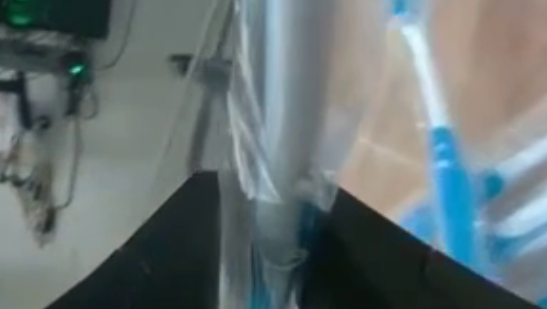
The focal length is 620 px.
Operator: What distance is there between the spot at pixel <464, 222> and the spot at pixel <284, 157>? (in inches)
Robot: 4.3 inches
Operator: Kindly provide the distance between the spot at pixel <69, 136> and the spot at pixel <8, 54>. (in inches)
Robot: 19.7 inches
Operator: The spot at pixel <284, 157> is it farther from camera than the spot at pixel <8, 54>? Reply YES or NO.
Robot: NO
